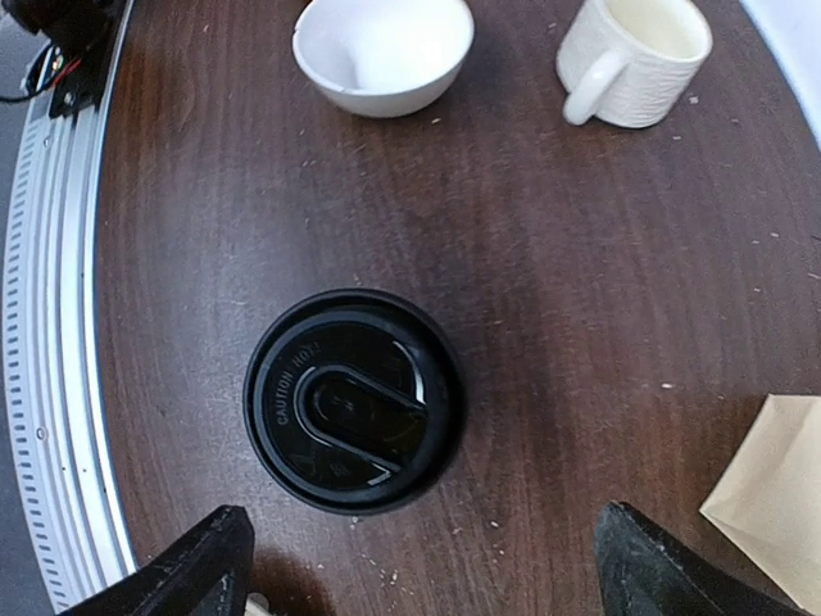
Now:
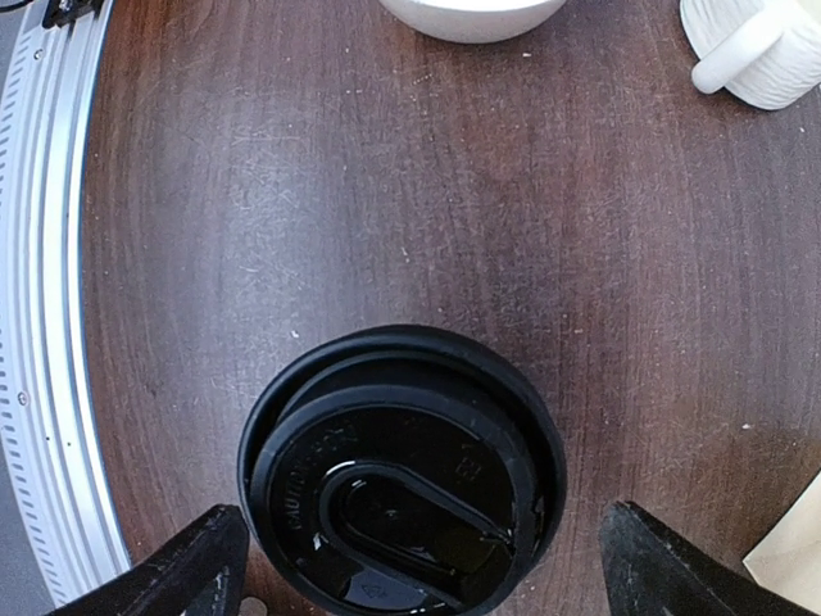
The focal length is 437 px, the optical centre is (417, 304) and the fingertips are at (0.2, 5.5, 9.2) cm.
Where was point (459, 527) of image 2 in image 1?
[394, 410]
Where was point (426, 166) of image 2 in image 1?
[367, 212]
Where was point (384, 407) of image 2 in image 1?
[335, 325]
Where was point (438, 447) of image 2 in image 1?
[370, 349]
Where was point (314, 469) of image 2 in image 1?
[294, 376]
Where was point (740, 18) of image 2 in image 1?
[594, 59]
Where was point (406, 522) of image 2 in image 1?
[358, 412]
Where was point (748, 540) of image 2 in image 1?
[697, 490]
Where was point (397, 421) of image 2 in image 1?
[343, 335]
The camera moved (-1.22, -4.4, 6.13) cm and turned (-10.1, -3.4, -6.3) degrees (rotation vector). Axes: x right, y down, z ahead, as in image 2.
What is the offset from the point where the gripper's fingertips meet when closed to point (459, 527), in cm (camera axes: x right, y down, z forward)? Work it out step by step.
Match in image 1: (394, 410)
Lens distortion: too large to triangulate
Depth ≈ 9.3 cm
Right of the camera ≈ 1.0 cm
Down from the camera ≈ 5.2 cm
From the fingertips = (right, down, depth) - fingertips = (1.0, 5.2, 9.3) - (0.2, 5.5, 9.2) = (0.8, -0.3, 0.1) cm
Is that point where the fingertips would close? yes
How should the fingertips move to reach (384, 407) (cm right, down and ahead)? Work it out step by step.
Match in image 1: (335, 325)
Lens distortion: small
Without the rotation = (335, 325) rotated by (10.1, 3.4, 6.3) degrees = (363, 240)
Shift in y = 240 - 407 = -167 px
Pixels from centre = 240 - 304 = -64 px
Depth = (focal length × move down - pixels from centre × move ahead) / shift = (437 × (-4.4) - (-64) × 6.13) / (-167) = (-1922.8 - (-392.32)) / (-167) = -1530.48 / (-167) = 9.2 cm
Right of the camera = (x - centre x) × depth / focal length = (384 - 417) × 9.2 / 437 = -0.7 cm
Down from the camera = (y - centre y) × depth / focal length = (407 - 304) × 9.2 / 437 = 2.2 cm
From the fingertips = (right, down, depth) - fingertips = (-0.7, 2.2, 9.2) - (0.2, 5.5, 9.2) = (-0.9, -3.3, 0.0) cm
Is that point where the fingertips would close? no
